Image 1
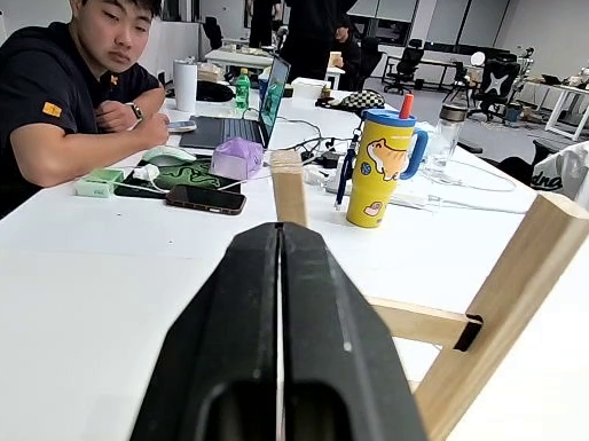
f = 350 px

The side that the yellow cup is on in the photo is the right.
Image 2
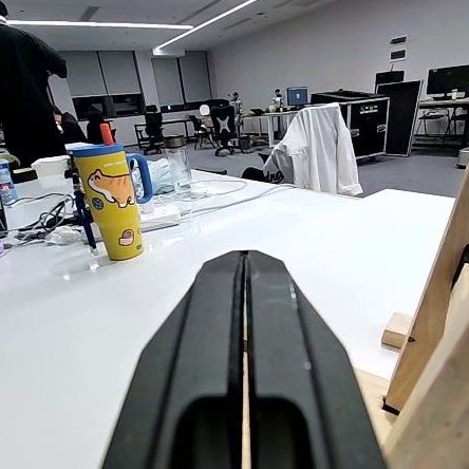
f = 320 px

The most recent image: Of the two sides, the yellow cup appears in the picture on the left.
